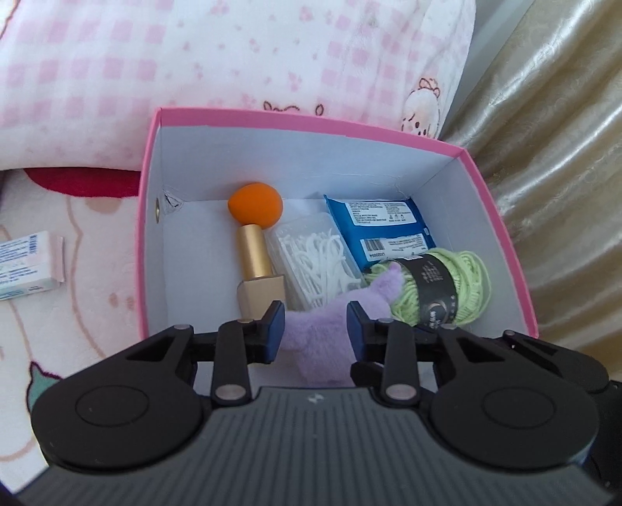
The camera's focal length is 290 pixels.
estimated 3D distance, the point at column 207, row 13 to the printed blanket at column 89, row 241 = 202 millimetres.
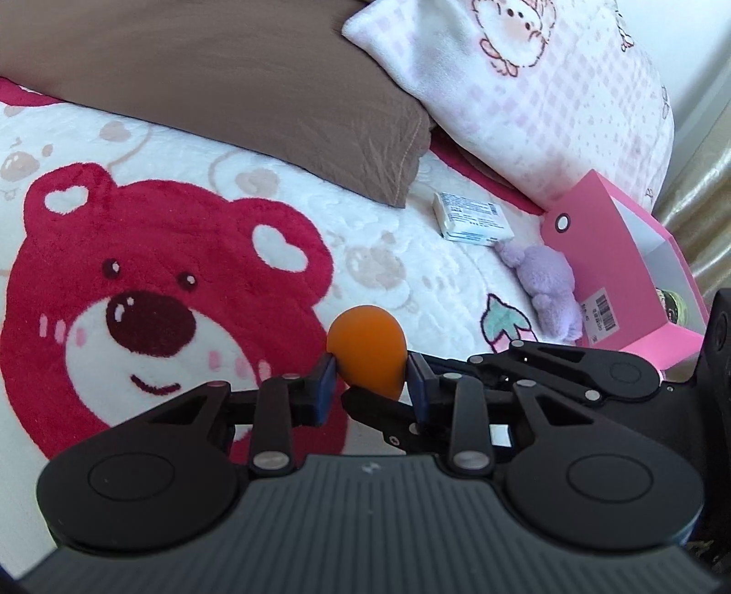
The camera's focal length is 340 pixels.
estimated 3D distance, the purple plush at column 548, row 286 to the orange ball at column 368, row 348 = 223 millimetres.
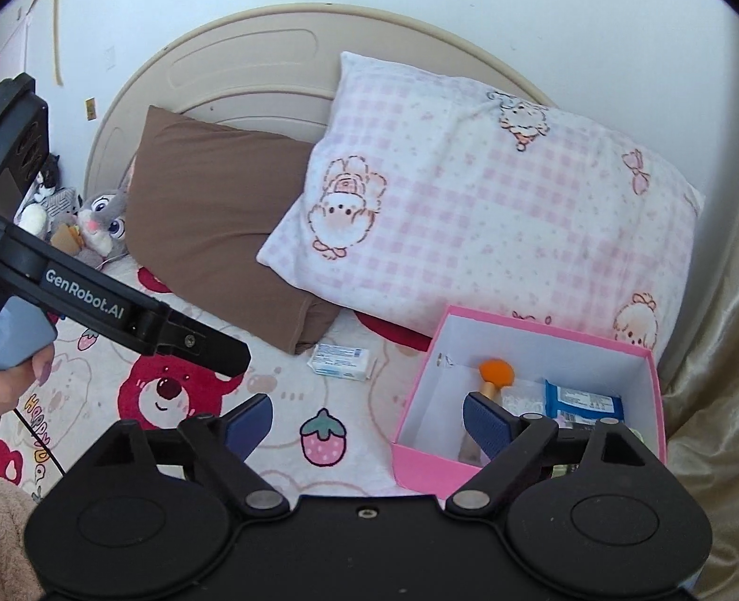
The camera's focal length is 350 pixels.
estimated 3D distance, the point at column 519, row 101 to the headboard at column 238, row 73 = 543 millimetres.
